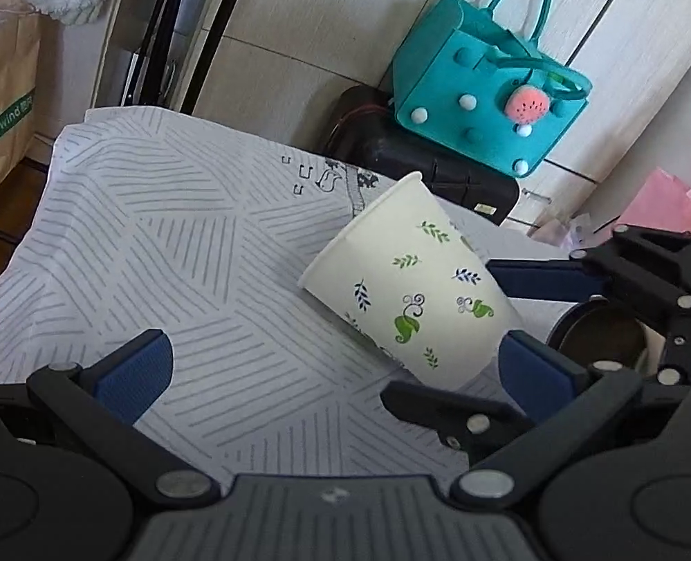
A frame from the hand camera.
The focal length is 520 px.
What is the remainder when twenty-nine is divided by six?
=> Five
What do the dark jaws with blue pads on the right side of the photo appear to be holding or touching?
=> A white leaf-patterned paper cup
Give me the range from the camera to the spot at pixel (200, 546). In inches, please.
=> 2.0 inches.
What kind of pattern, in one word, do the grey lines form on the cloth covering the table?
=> Geometric
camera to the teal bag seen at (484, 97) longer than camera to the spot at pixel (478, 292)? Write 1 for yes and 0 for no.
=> 1
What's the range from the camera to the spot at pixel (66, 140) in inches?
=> 8.6 inches.
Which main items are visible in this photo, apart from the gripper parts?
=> Paper cup, patterned tablecloth, teal bag, black case
